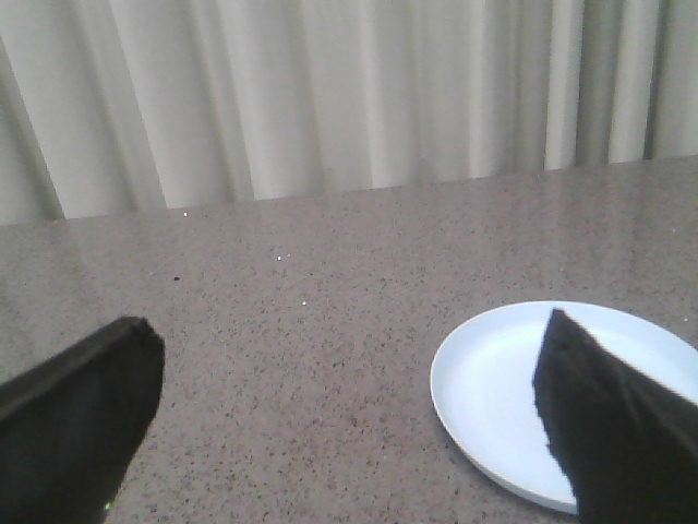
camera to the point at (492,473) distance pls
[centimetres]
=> 30.7cm from the camera.
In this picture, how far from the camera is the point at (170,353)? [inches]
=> Its depth is about 18.7in.
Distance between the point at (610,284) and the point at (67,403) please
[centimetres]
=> Roughly 48.9cm in a straight line.
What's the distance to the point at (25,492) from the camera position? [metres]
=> Estimated at 0.068m.
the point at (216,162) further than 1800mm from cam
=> No
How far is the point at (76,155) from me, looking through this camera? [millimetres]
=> It's roughly 766mm from the lens.
